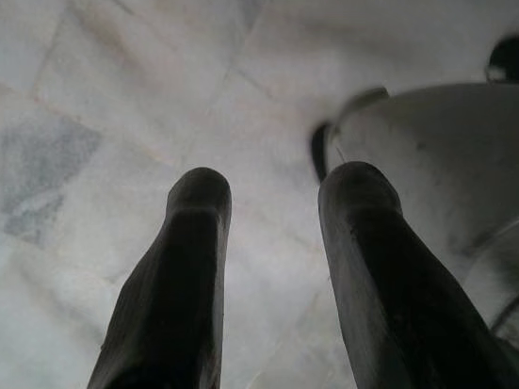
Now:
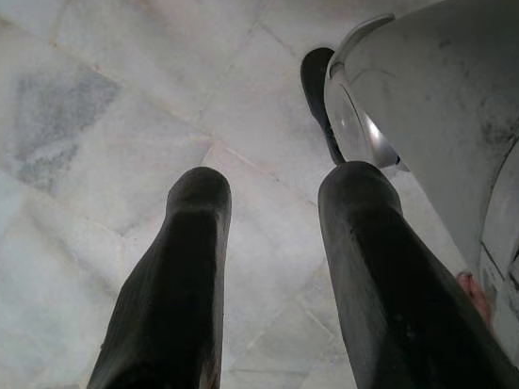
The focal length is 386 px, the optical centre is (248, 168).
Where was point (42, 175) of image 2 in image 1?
[29, 227]
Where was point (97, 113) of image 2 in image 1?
[81, 163]
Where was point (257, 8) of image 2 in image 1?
[232, 53]
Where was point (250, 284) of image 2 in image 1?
[243, 325]
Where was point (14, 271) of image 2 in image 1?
[4, 326]
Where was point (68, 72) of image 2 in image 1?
[50, 125]
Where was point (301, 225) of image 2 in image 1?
[291, 262]
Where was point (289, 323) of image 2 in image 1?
[286, 362]
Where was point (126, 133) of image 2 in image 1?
[111, 181]
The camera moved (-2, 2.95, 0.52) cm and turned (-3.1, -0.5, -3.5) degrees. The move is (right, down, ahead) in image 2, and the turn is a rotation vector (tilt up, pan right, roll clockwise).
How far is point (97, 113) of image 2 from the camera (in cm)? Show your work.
In image 1: (81, 163)
Lens distortion: small
Without the rotation = (81, 163) rotated by (3.1, 0.5, 3.5) degrees = (86, 132)
Shift in y = 132 − 113 = 19 px
Pixels from centre = 132 − 168 = -36 px
Depth = (focal length × move down − pixels from centre × move ahead) ÷ shift = (386 × 2.95 − (-36) × 0.52) ÷ 19 = (1138.7 − (-18.72)) ÷ 19 = 1157.42 ÷ 19 = 60.9 cm
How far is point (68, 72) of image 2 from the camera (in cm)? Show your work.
In image 1: (50, 125)
Lens distortion: small
Without the rotation = (50, 125) rotated by (3.1, 0.5, 3.5) degrees = (56, 92)
Shift in y = 92 − 72 = 20 px
Pixels from centre = 92 − 168 = -76 px
Depth = (focal length × move down − pixels from centre × move ahead) ÷ shift = (386 × 2.95 − (-76) × 0.52) ÷ 20 = (1138.7 − (-39.52)) ÷ 20 = 1178.22 ÷ 20 = 58.9 cm
